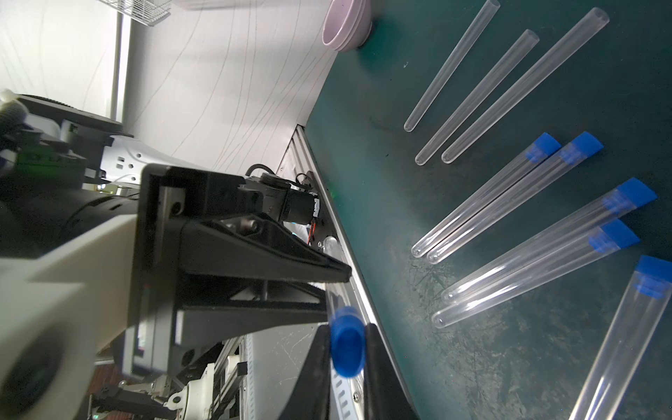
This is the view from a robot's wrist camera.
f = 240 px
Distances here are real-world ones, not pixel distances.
Distance from pixel <189, 264> to pixel <197, 69>?

I'd say 0.580 meters.

Can you tell how far pixel <488, 145> is from the camera?

0.233 meters.

depth check: pixel <393, 340> vs pixel <345, 215>, which is farther

Pixel <345, 215>.

How much extra distance from the camera does pixel <107, 80> have compared with pixel <550, 117>?

Looks like 0.284 meters.

How far from the camera would you say pixel <197, 69> is?

Looks like 0.528 meters.

Estimate depth: pixel <189, 264>.

0.109 meters or so.

Quick check: how far is pixel <107, 80> from pixel <393, 340>?

Roughly 0.694 meters.

